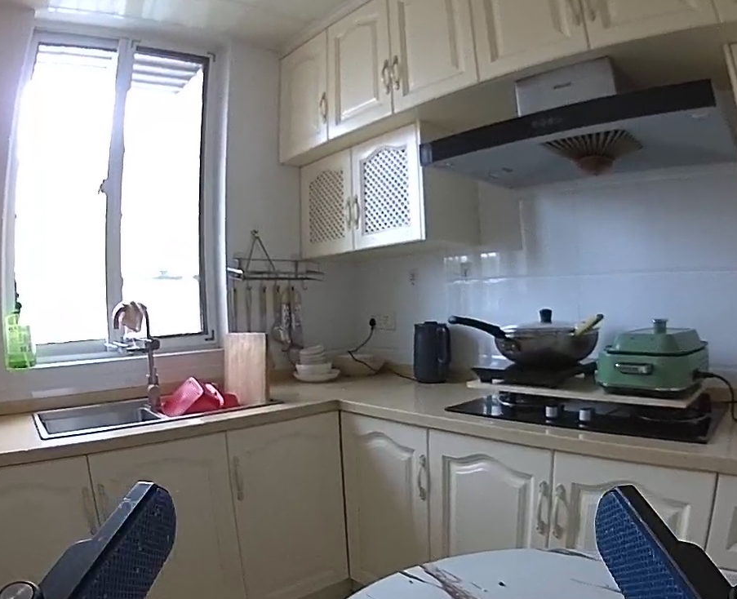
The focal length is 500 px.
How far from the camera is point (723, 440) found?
865 mm

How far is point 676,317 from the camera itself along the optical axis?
1.325 m

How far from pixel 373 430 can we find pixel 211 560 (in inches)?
25.28

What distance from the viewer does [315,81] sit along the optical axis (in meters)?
2.004

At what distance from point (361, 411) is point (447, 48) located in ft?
3.854

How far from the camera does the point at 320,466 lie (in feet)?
5.188

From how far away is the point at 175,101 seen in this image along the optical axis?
6.650ft

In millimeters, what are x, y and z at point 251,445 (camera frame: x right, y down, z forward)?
(-347, 425, 1419)

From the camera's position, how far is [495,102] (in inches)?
57.39

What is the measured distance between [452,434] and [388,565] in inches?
22.74

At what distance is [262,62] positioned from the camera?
85.33 inches

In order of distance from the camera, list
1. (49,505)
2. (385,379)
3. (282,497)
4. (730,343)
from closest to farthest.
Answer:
1. (49,505)
2. (730,343)
3. (282,497)
4. (385,379)

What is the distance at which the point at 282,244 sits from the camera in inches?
85.51

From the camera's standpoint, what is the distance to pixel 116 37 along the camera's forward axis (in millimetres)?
1818

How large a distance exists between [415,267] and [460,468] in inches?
41.07

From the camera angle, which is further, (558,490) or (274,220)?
(274,220)

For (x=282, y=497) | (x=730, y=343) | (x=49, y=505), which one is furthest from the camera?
(x=282, y=497)

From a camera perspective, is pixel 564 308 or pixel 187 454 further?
pixel 564 308

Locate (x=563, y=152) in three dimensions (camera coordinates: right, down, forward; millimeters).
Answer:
(522, -407, 1257)

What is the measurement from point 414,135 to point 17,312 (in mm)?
1534

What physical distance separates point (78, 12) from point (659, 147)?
2.188 meters

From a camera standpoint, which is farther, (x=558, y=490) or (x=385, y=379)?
(x=385, y=379)

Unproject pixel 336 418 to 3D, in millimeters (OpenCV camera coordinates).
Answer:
(-106, 391, 1634)
